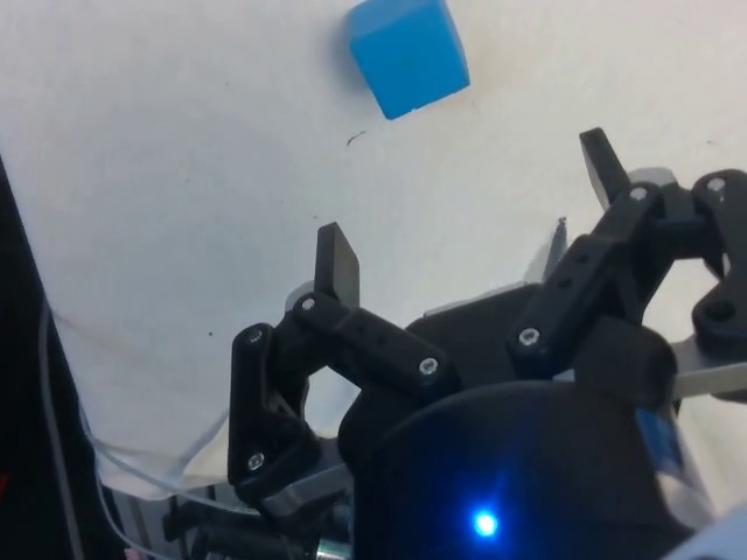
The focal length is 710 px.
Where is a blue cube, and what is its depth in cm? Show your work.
Pixel: (405, 46)
Endpoints: (360, 68), (454, 27)
Apparent span = sqrt((454 - 360)^2 + (68 - 27)^2) = 103 px
Actual span ≈ 5.2 cm
Distance from the camera = focal length * actual span / apparent span = 710 * 5.2 / 103 = 35.8 cm
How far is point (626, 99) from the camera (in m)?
0.438
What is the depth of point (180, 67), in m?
0.432
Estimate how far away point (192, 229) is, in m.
0.510
